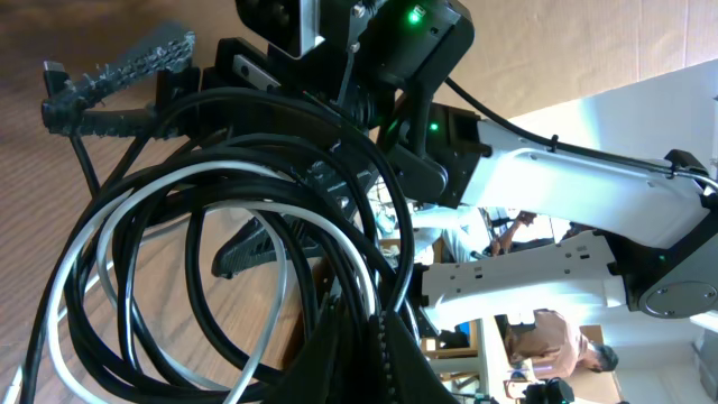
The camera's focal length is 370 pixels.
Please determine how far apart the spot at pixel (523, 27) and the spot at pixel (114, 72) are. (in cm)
78.5 centimetres
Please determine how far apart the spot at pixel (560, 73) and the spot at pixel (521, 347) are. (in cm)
183.2 centimetres
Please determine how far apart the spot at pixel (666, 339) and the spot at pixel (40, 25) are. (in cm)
508.3 centimetres
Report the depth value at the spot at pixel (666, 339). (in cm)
372.2 centimetres
